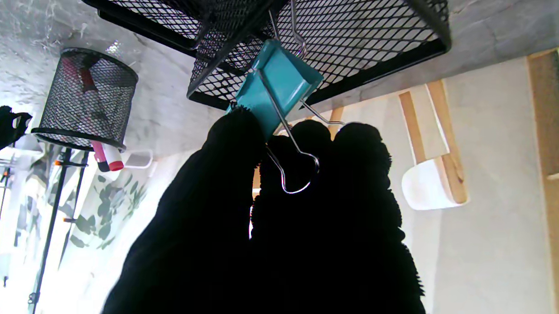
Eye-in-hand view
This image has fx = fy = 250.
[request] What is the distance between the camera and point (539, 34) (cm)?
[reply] ~19.0cm
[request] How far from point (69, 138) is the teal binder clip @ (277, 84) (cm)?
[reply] ~30.1cm
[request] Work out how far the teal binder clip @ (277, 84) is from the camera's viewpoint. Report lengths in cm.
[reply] ~11.3cm
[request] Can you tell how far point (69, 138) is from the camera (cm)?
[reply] ~28.5cm
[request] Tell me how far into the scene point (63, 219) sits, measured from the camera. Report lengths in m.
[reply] ~1.068m
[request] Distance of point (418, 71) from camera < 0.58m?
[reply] Yes
